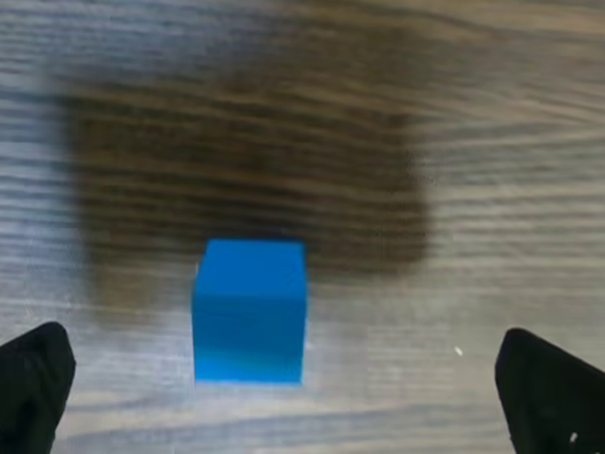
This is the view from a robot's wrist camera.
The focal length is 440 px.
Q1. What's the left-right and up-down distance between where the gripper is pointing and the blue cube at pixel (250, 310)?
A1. 0.01m left and 0.01m up

